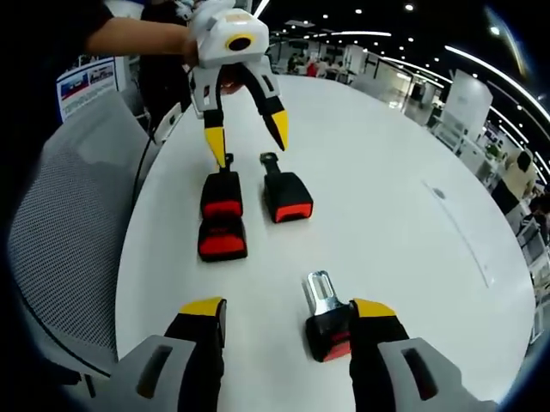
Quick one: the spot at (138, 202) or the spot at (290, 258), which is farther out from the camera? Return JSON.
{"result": "spot at (138, 202)"}
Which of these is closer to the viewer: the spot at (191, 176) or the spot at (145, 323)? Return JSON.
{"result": "spot at (145, 323)"}
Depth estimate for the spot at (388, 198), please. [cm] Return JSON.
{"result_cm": 27.6}
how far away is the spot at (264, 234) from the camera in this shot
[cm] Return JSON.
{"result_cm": 21.3}
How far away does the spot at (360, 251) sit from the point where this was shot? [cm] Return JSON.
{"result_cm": 20.6}
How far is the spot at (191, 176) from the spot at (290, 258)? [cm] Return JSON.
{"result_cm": 21.0}
